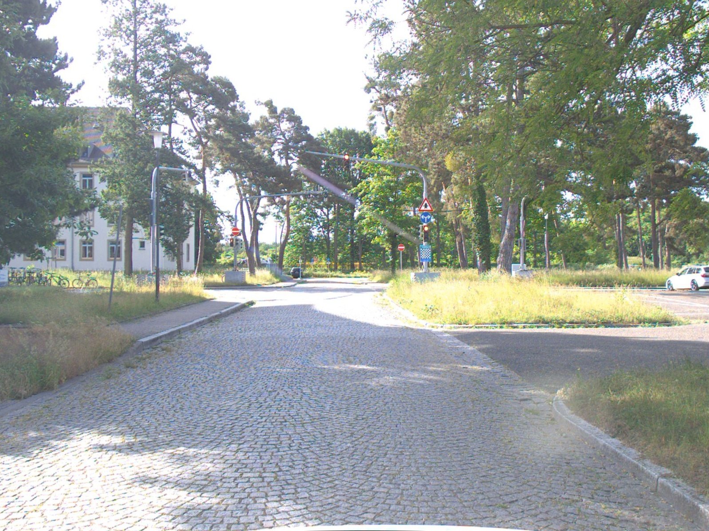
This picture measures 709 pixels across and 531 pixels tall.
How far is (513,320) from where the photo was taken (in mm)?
18747

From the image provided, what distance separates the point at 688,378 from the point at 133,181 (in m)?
47.0

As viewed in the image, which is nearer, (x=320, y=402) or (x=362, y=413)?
(x=362, y=413)

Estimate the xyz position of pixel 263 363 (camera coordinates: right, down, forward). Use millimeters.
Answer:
(-1414, 1461, 11195)

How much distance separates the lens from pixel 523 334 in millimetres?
15780

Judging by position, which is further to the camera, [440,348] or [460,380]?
[440,348]

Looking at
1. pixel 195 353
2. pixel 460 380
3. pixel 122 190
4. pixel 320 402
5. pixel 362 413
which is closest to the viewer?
pixel 362 413

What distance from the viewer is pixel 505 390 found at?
9.25 metres

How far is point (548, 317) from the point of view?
18.8m

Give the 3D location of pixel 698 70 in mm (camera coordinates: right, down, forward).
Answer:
(3910, -2115, 8078)

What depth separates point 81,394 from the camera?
30.2ft

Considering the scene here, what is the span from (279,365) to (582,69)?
612 centimetres

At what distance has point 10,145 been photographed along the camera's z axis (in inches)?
441

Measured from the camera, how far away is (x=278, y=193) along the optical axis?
5745 centimetres

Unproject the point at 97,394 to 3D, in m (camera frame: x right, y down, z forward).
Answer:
(-3.24, 1.55, 9.06)

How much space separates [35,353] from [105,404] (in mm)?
2056

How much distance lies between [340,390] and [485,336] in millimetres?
7627

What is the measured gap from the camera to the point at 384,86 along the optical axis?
395 inches

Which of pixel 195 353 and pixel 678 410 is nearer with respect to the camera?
pixel 678 410

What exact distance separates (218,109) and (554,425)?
50.4m

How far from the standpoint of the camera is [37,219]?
44.7ft

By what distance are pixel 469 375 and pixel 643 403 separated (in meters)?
3.85

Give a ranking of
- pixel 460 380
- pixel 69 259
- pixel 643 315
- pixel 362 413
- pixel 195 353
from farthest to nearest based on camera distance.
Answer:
pixel 69 259, pixel 643 315, pixel 195 353, pixel 460 380, pixel 362 413
